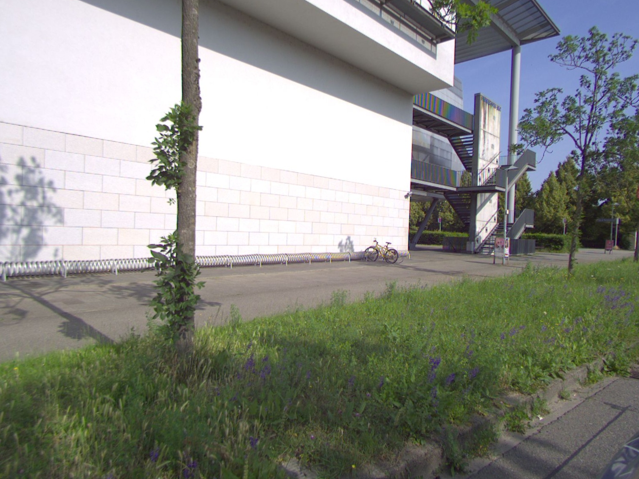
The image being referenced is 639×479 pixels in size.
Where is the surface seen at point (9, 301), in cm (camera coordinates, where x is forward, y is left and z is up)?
(680, 518, -100)

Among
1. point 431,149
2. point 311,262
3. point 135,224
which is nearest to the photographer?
point 135,224

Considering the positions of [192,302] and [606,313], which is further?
[192,302]

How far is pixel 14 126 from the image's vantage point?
31.5 ft

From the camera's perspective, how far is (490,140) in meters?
30.2

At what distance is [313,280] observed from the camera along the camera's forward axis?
11.4 metres

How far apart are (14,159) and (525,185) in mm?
71755

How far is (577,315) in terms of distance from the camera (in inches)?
260

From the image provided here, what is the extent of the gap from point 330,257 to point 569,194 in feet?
186

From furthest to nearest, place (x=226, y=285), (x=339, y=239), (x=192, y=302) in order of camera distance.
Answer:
(x=339, y=239), (x=226, y=285), (x=192, y=302)

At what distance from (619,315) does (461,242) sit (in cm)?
2789

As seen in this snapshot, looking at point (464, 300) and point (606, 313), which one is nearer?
point (606, 313)

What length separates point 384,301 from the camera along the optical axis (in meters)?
6.94

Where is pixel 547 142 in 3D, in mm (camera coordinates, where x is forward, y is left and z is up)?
(13176, -6926, 2832)

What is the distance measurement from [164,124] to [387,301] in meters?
4.65

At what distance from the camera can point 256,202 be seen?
15.0 m

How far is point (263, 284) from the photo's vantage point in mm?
10045

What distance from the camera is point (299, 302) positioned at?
26.1ft

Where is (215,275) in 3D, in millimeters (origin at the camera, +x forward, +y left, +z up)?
(11289, 2821, -940)

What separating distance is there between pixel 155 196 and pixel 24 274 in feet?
12.7

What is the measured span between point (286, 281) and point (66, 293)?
4.95 m

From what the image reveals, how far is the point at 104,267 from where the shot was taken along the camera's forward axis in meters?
10.7

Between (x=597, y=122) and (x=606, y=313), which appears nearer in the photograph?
(x=606, y=313)
